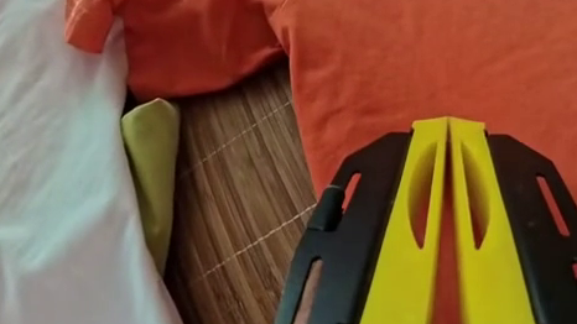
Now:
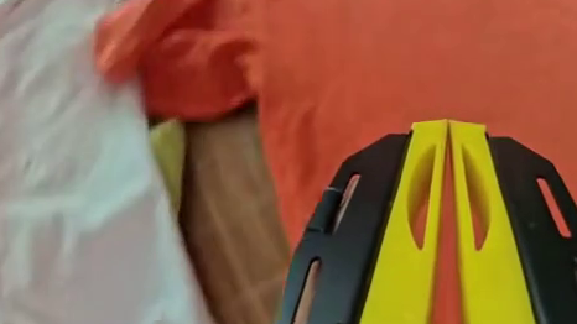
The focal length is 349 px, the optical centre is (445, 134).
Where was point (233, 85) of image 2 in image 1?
[250, 39]
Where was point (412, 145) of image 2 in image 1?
moved
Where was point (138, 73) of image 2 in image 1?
[121, 38]
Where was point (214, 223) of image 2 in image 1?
[225, 248]
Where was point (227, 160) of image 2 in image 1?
[242, 148]
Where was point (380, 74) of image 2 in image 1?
[475, 0]
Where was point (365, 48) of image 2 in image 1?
out of view
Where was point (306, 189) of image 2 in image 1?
hidden
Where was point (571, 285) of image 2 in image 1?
on the gripper
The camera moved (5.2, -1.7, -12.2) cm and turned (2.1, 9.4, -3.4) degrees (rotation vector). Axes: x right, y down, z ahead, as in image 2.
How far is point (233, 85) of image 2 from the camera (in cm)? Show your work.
In image 1: (250, 39)
Lens distortion: too large to triangulate
Depth ≈ 29.5 cm
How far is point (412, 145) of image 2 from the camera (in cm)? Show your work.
In image 1: it moved, so can't triangulate
Depth ≈ 10.9 cm
